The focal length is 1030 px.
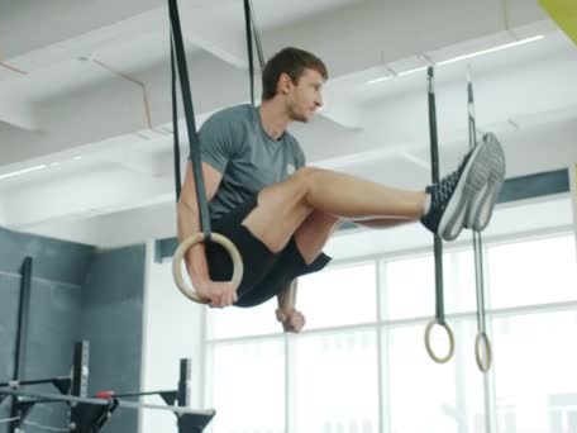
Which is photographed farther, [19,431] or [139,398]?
[139,398]

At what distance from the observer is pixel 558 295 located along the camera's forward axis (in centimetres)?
761

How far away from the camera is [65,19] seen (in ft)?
16.6

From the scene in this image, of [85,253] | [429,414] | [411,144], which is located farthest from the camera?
[85,253]

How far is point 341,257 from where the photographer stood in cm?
881

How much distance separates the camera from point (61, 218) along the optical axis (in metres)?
8.51

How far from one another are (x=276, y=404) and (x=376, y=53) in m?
4.22

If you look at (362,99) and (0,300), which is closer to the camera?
(362,99)

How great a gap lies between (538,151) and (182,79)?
4.88m

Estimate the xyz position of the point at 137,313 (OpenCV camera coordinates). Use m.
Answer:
(-1.33, 0.85, 9.01)

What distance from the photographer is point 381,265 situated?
8.56 meters

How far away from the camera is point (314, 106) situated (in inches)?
128

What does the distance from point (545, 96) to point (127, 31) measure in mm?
2620

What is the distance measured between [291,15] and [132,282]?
4166 millimetres

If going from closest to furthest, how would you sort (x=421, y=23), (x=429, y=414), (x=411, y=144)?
(x=421, y=23) < (x=411, y=144) < (x=429, y=414)

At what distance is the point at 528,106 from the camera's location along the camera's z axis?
622cm

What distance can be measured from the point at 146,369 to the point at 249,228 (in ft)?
19.9

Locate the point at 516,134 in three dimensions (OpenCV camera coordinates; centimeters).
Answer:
(164, -59, 738)

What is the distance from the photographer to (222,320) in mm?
9461

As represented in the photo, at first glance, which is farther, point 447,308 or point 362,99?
point 447,308

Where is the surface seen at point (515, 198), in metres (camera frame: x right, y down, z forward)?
(1.63, -0.13, 7.40)

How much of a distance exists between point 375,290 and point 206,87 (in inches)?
118

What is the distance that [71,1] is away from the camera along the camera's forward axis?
5039 millimetres
